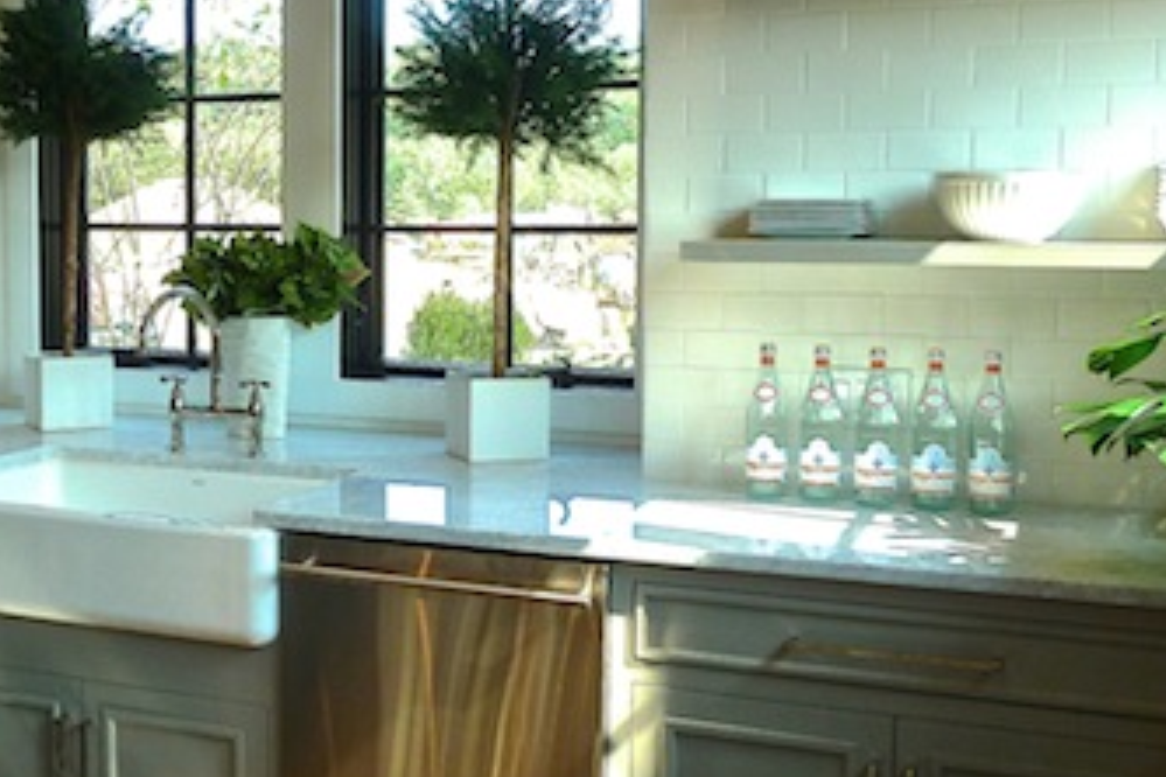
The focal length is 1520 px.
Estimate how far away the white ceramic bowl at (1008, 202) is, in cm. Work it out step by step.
Opposite edges: (933, 199), (1081, 199)
True size ≈ 25.9 cm
Size in the image = 1081 − 933 = 148 px
Distance from the camera = focal length × true size ÷ size in the image = 1520 × 25.9 ÷ 148 = 266.0 cm
